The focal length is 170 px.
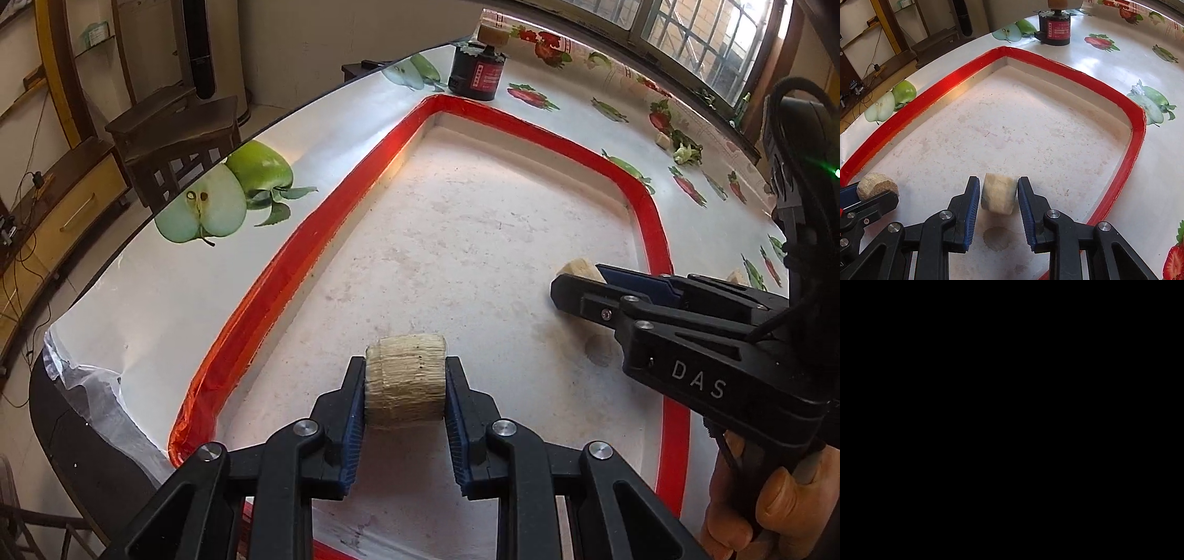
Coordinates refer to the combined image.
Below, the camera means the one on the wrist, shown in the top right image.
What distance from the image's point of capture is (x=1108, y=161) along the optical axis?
139mm

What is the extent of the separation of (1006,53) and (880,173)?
22.2cm

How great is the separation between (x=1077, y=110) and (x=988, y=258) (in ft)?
0.527

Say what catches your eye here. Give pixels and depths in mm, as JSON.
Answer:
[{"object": "tray", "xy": [1136, 140], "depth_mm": 125}]

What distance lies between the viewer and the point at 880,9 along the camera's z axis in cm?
94.0

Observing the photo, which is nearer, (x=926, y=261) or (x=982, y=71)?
(x=926, y=261)

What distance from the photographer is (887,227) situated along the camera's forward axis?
5.9 centimetres

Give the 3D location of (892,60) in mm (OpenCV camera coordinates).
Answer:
(-1239, -845, 1372)

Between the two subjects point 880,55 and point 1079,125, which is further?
point 880,55

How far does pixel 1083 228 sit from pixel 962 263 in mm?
91

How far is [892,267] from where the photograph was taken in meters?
0.040

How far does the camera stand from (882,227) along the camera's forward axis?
0.116 meters

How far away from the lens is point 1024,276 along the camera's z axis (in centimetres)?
9.5

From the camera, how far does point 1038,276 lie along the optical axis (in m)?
0.094

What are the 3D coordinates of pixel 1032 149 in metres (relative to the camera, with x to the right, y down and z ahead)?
(0.018, 0.009, 0.153)

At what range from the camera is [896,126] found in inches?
6.44

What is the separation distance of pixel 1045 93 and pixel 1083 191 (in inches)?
4.60
